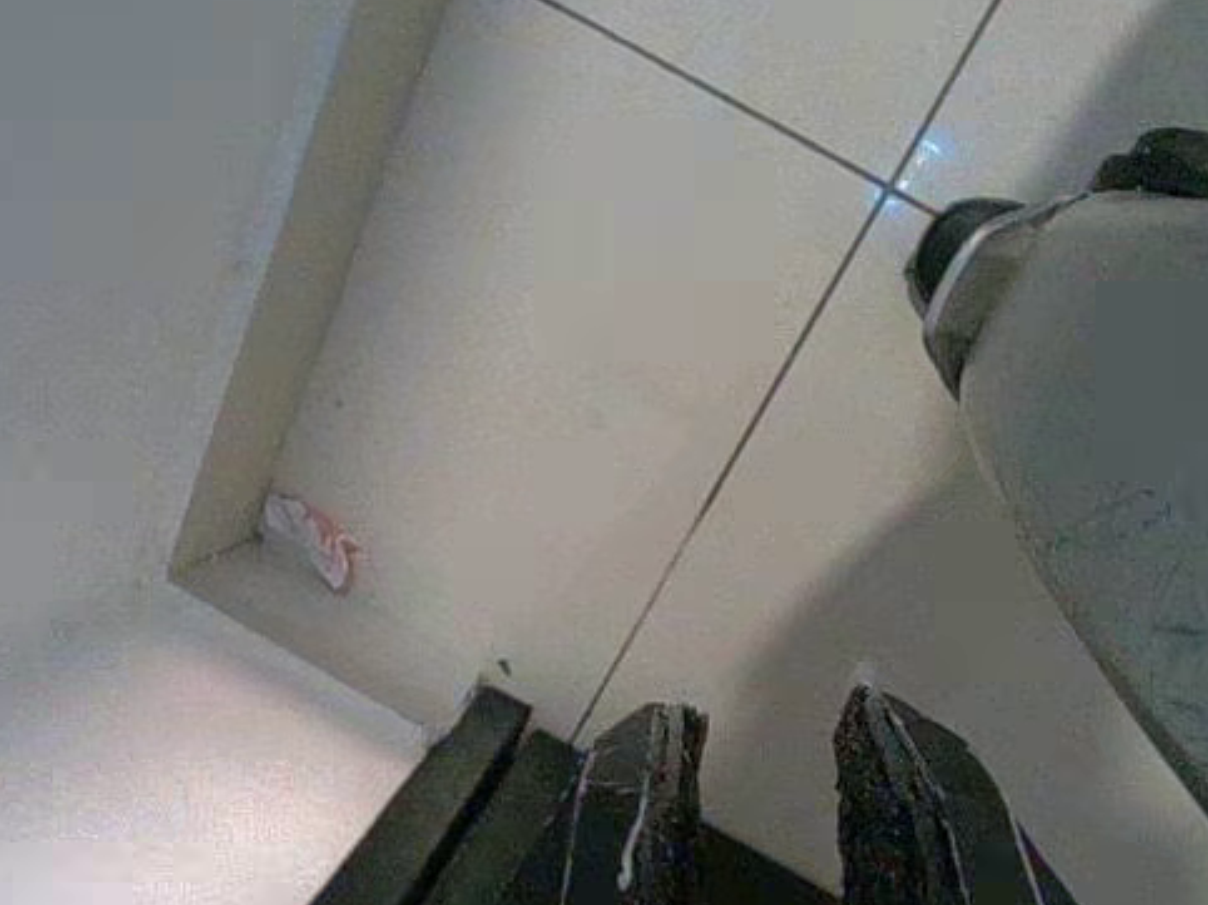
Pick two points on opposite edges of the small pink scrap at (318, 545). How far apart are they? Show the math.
Physical size ≈ 7.6 cm
Edge pixels: (265, 504), (352, 572)
Apparent size = sqrt((352 - 265)^2 + (572 - 504)^2) = 110 px
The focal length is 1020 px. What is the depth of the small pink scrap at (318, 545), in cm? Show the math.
Depth = focal length * physical size / apparent size = 1020 * 7.6 / 110 = 70.5 cm
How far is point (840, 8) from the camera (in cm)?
54.0
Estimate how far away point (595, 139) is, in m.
0.586
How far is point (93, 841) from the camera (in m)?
0.453
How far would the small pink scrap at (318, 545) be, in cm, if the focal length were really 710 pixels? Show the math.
Depth = focal length * physical size / apparent size = 710 * 7.6 / 110 = 49.1 cm
